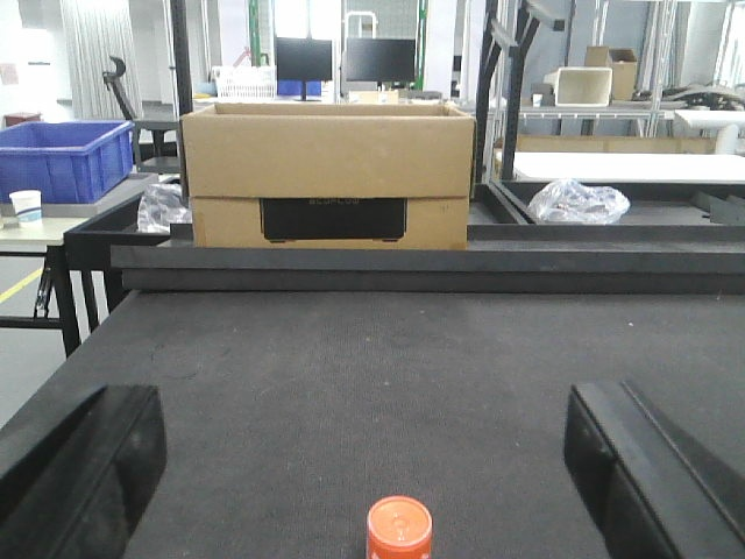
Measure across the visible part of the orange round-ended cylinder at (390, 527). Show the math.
Actual size ≈ 4.3 cm
Endpoints: (368, 527), (431, 527)
Size in pixels = 431 - 368 = 63 px
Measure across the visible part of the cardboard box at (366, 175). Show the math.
Actual size ≈ 44.8 cm
Endpoints: (188, 174), (469, 176)
Size in pixels = sqrt((469 - 188)^2 + (176 - 174)^2) = 281 px
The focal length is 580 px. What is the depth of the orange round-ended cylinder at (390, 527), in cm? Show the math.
Distance from the camera = focal length * actual size / size in pixels = 580 * 4.3 / 63 = 39.6 cm
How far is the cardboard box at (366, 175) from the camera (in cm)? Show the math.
Distance from the camera = focal length * actual size / size in pixels = 580 * 44.8 / 281 = 92.5 cm
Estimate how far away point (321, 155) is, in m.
0.91
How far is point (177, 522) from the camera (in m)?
0.51
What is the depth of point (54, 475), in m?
0.08
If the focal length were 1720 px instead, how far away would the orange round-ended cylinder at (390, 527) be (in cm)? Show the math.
Distance from the camera = focal length * actual size / size in pixels = 1720 * 4.3 / 63 = 117.4 cm
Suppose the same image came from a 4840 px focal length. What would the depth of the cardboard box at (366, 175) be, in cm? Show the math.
Distance from the camera = focal length * actual size / size in pixels = 4840 * 44.8 / 281 = 771.6 cm
